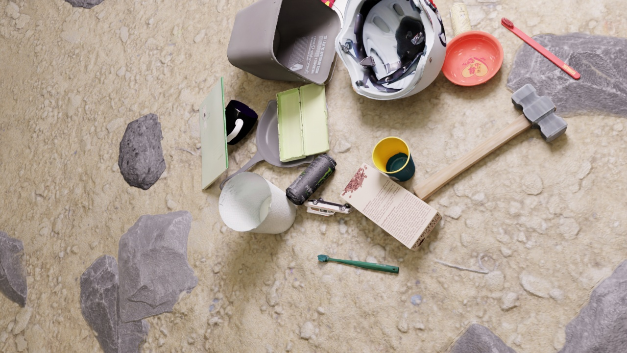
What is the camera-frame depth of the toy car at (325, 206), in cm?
105.2
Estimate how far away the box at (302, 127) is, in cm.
110.8
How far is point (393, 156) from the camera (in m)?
0.928
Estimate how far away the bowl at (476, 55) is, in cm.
99.3
